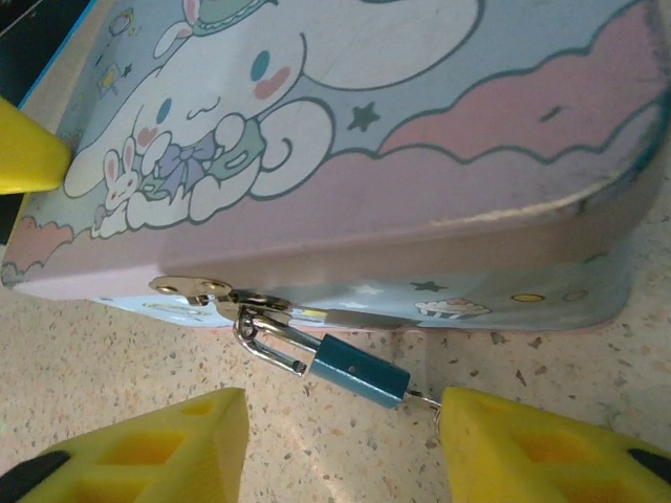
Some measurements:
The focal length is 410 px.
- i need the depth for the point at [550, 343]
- 0.107 m
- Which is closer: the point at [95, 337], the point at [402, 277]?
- the point at [402, 277]
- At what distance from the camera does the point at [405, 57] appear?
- 0.065 m
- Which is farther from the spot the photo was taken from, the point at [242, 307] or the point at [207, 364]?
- the point at [207, 364]
